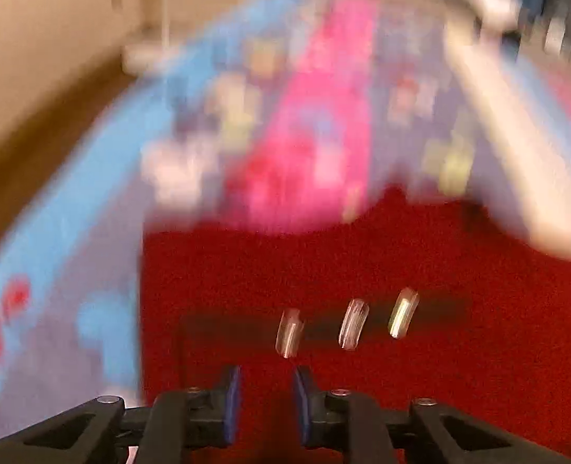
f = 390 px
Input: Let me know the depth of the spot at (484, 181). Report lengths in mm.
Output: The spot at (484, 181) sits about 429 mm away.
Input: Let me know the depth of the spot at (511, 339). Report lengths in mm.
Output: The spot at (511, 339) sits about 219 mm away.
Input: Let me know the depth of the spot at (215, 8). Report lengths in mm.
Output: The spot at (215, 8) sits about 1632 mm away.
